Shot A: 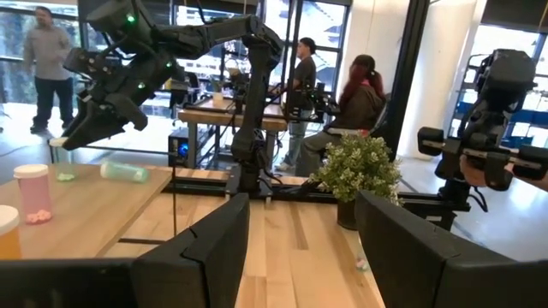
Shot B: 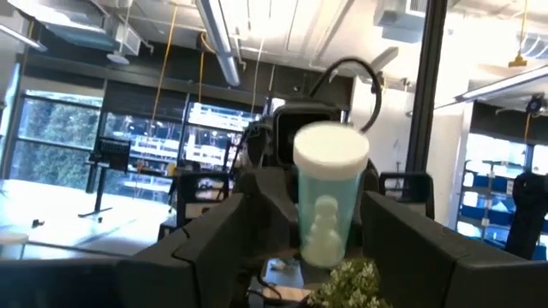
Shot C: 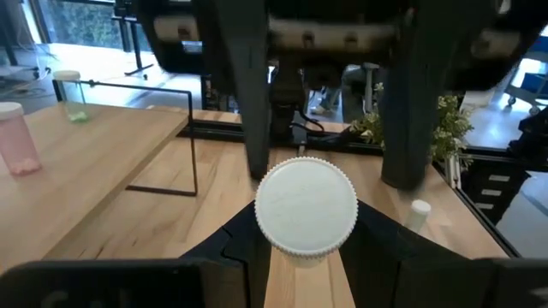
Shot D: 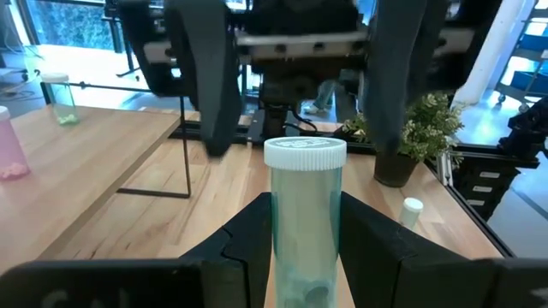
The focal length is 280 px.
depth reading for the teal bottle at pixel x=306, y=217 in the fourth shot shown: 0.1 metres.
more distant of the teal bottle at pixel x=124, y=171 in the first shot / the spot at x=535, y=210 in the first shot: The spot at x=535, y=210 in the first shot.
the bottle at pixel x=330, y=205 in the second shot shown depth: 0.1 metres.
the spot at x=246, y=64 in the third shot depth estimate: 0.1 metres.
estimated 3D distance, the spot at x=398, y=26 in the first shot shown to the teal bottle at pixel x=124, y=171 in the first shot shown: 4.8 metres.
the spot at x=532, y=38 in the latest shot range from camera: 3.6 metres.
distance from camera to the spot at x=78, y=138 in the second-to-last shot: 0.3 metres.
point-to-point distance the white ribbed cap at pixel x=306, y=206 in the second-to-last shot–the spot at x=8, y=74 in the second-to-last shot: 4.6 metres.
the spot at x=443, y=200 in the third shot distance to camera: 0.5 metres.
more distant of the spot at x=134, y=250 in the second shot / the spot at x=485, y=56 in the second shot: The spot at x=485, y=56 in the second shot.
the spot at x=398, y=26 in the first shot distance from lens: 4.3 metres.
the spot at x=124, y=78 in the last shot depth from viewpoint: 3.5 metres.
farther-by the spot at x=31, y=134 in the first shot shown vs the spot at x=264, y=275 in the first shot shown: 3.1 metres.
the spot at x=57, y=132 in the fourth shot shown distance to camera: 0.3 metres.
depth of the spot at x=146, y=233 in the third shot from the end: 3.4 metres.
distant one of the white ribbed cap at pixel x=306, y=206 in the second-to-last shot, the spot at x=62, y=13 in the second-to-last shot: The spot at x=62, y=13 in the second-to-last shot.
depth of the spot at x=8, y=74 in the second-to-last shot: 3.2 metres.
